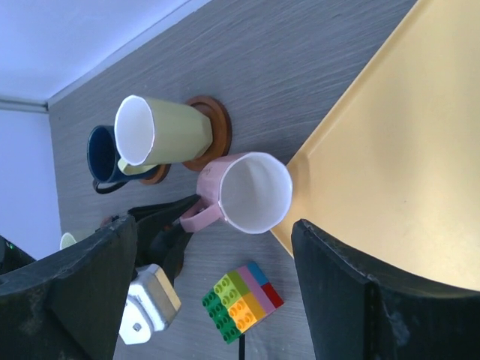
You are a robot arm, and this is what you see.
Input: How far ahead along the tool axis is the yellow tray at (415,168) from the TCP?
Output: approx. 11.9 centimetres
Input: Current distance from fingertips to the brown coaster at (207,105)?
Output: approx. 33.2 centimetres
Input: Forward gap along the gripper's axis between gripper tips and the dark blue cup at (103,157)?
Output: approx. 29.2 centimetres
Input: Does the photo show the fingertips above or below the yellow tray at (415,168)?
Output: below
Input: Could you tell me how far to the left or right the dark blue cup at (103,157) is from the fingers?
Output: 18.6 centimetres left
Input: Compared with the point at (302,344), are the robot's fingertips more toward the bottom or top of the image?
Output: top
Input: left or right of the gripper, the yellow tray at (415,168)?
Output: right
